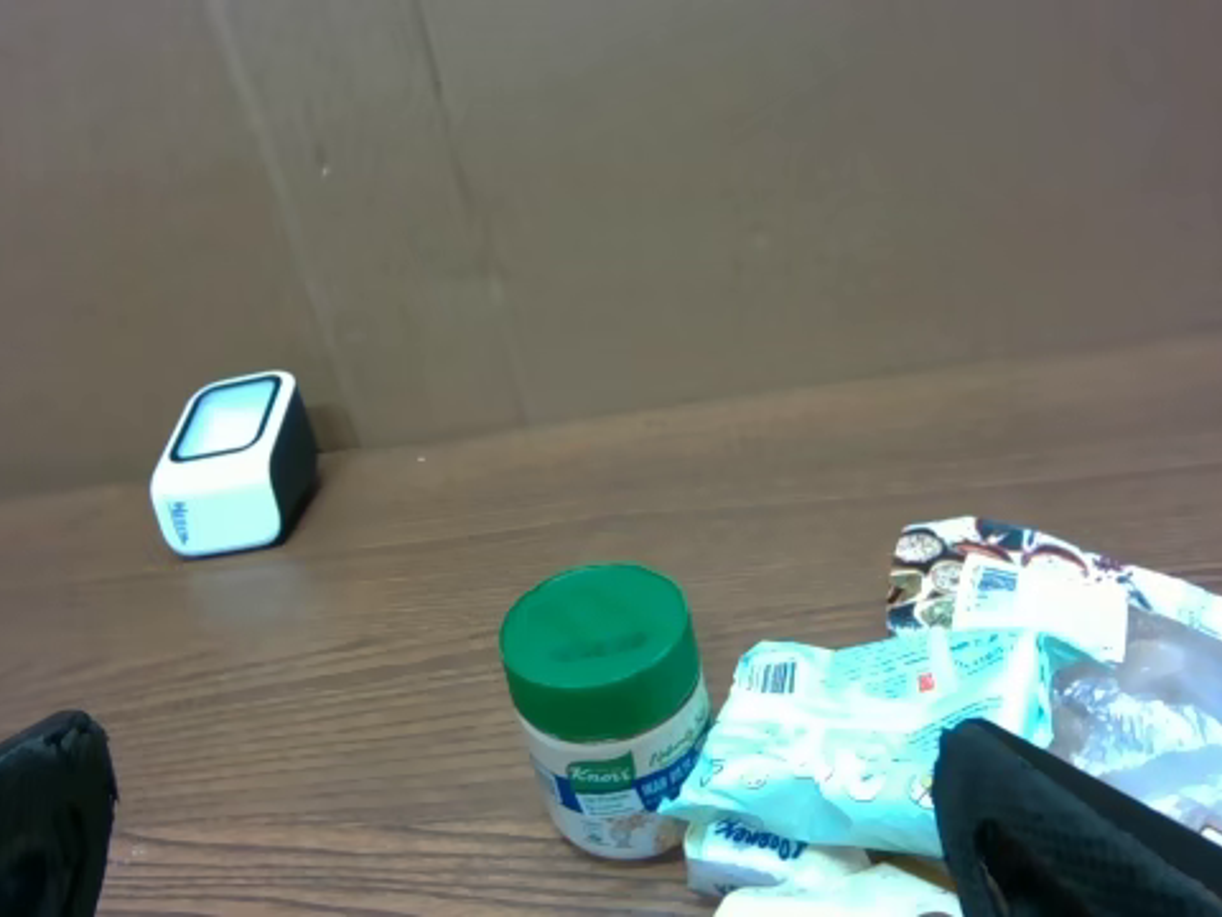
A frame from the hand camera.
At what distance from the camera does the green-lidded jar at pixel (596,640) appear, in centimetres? Approx. 27.0 centimetres.
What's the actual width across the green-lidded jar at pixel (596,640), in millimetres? Approx. 60 millimetres.
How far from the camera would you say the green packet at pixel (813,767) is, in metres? Approx. 0.241 metres.
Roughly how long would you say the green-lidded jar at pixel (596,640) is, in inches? Approx. 3.9 inches.
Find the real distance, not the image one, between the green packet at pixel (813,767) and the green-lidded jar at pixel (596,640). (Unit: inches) Approx. 2.9 inches.
